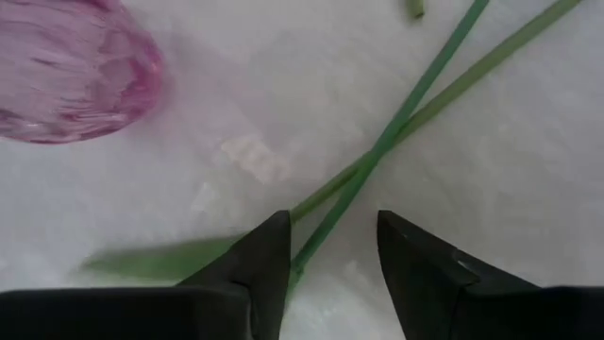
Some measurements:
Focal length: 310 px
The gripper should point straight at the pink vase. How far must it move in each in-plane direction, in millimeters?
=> 77 millimetres to the left, 57 millimetres up
